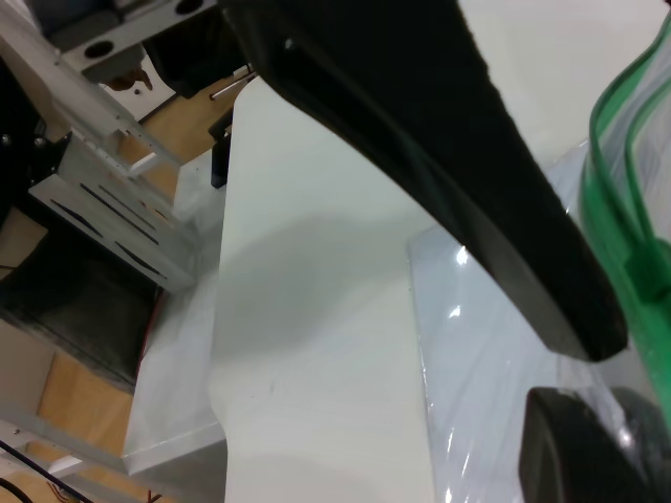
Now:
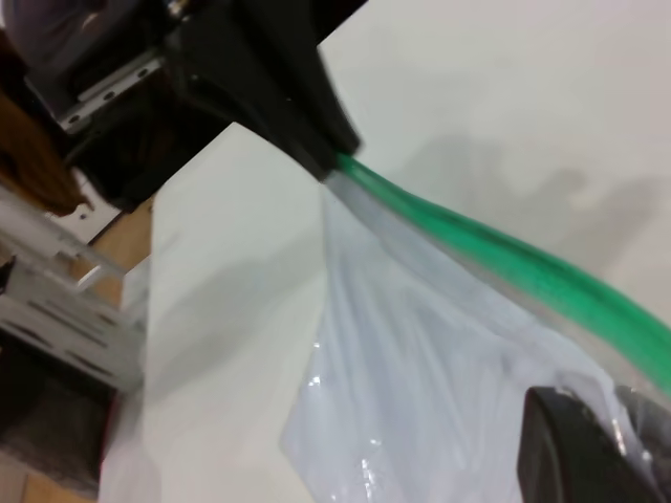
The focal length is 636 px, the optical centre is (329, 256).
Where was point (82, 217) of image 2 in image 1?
[136, 92]
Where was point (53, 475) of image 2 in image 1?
[90, 365]
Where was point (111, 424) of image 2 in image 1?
[153, 324]
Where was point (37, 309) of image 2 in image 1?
[90, 194]
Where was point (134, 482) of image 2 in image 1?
[172, 390]
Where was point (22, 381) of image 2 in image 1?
[68, 267]
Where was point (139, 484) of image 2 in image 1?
[177, 393]
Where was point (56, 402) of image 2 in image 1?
[99, 293]
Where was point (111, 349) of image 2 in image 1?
[162, 247]
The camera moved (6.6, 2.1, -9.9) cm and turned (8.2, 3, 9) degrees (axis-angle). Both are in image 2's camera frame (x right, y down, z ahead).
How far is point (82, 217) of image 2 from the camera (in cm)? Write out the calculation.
Match in image 1: (136, 92)
Lens distortion: small
Corrected for the turn = (136, 92) rotated by (-8.2, -3, -9) degrees = (88, 218)
Disparity in x = 88 - 82 = 6 px, too small to triangulate
Depth by eye: about 321.4 cm
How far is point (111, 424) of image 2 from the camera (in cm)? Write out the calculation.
Match in image 1: (153, 324)
Lens distortion: small
Corrected for the turn = (153, 324) rotated by (-8.2, -3, -9) degrees = (132, 451)
Disparity in y = 451 - 424 = 27 px
Pixels from centre = 451 - 256 = 195 px
Depth = (focal length * move down - pixels from centre * move ahead) / disparity = (636 * 2.1 - 195 * (-9.9)) / 27 = (1335.6 - (-1930.5)) / 27 = 3266.1 / 27 = 121.0 cm
